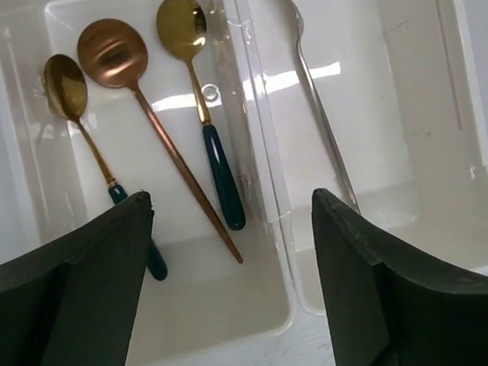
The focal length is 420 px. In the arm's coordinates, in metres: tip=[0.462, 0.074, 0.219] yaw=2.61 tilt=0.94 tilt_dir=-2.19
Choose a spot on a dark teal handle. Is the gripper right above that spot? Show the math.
Dark teal handle: at (228, 195)
Spot straight below the gripper: (214, 183)
Offset right in the image ~ 0.011 m
Offset up in the image ~ -0.009 m
Image right, in the arm's axes = (cos(yaw), sin(yaw)) = (cos(2.61), sin(2.61)) = (-0.862, 0.507)
Image up, in the arm's axes = (-sin(yaw), cos(yaw)) = (-0.507, -0.862)
Move = offset right * image right + offset up * image up = 0.011 * (-0.862, 0.507) + (-0.009) * (-0.507, -0.862) = (-0.005, 0.013) m
Goal = tip + move = (0.462, 0.074) + (-0.005, 0.013) = (0.457, 0.087) m
Length of the move = sqrt((-0.005)**2 + 0.013**2) = 0.014 m
Lined up (within 0.02 m)? 0.014 < 0.02, so yes
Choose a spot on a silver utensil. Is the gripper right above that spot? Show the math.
Silver utensil: at (318, 109)
Spot straight below the gripper: (214, 183)
Offset right in the image ~ 0.085 m
Offset up in the image ~ 0.058 m
Image right, in the arm's axes = (cos(yaw), sin(yaw)) = (cos(2.61), sin(2.61)) = (-0.862, 0.507)
Image up, in the arm's axes = (-sin(yaw), cos(yaw)) = (-0.507, -0.862)
Move = offset right * image right + offset up * image up = 0.085 * (-0.862, 0.507) + 0.058 * (-0.507, -0.862) = (-0.103, -0.007) m
Goal = tip + move = (0.462, 0.074) + (-0.103, -0.007) = (0.359, 0.067) m
Length of the move = sqrt((-0.103)**2 + (-0.007)**2) = 0.103 m
Lined up (within 0.02 m)? 0.103 >= 0.02, so no
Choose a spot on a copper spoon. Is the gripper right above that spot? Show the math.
Copper spoon: at (110, 47)
Spot straight below the gripper: (214, 183)
Offset right in the image ~ -0.075 m
Offset up in the image ~ 0.100 m
Image right, in the arm's axes = (cos(yaw), sin(yaw)) = (cos(2.61), sin(2.61)) = (-0.862, 0.507)
Image up, in the arm's axes = (-sin(yaw), cos(yaw)) = (-0.507, -0.862)
Move = offset right * image right + offset up * image up = -0.075 * (-0.862, 0.507) + 0.100 * (-0.507, -0.862) = (0.014, -0.124) m
Goal = tip + move = (0.462, 0.074) + (0.014, -0.124) = (0.476, -0.050) m
Length of the move = sqrt(0.014**2 + (-0.124)**2) = 0.125 m
Lined up (within 0.02 m)? 0.125 >= 0.02, so no
